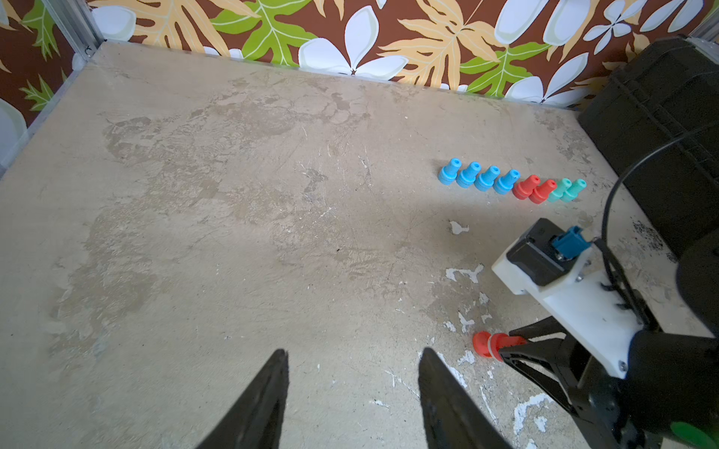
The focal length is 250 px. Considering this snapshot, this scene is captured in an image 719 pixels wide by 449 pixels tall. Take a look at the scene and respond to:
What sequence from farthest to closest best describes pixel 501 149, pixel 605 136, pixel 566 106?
pixel 566 106 > pixel 605 136 > pixel 501 149

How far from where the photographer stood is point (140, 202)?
29.9 centimetres

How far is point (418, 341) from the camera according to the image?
28.5cm

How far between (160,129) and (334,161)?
247mm

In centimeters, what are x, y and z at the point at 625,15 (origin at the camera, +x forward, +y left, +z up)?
(50.7, -54.3, 38.8)

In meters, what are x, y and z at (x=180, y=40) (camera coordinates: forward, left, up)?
(0.467, 0.327, 0.314)

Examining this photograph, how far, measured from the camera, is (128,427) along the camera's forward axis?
207 mm

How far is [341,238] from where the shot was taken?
0.329m

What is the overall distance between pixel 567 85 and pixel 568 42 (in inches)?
4.61

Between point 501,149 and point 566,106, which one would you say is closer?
point 501,149

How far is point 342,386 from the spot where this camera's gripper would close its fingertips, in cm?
18.6

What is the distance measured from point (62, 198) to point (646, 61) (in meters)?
0.944

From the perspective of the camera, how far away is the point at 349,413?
0.240 meters

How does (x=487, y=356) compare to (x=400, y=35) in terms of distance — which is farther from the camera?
(x=400, y=35)

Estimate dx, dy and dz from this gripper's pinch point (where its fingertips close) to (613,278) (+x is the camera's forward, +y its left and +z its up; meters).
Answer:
(0.065, -0.164, 0.016)

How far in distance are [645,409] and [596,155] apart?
0.590m

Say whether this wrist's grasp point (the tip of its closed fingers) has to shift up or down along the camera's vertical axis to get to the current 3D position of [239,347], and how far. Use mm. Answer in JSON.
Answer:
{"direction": "down", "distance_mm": 67}

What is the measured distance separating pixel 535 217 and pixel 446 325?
0.839 feet

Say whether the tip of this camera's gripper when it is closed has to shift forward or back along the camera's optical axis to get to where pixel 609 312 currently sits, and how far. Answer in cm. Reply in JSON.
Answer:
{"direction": "forward", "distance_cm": 6.9}

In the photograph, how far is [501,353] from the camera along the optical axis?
0.248 metres

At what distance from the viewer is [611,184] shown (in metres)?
0.509

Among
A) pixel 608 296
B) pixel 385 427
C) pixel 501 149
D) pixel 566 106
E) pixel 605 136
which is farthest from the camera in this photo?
pixel 566 106

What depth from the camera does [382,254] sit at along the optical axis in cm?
32.9

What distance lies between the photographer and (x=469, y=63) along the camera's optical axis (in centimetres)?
55.6

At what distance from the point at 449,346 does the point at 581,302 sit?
0.157 metres

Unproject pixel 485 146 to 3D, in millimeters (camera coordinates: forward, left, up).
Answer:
(485, -248, 134)

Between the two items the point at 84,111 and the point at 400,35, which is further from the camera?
the point at 400,35
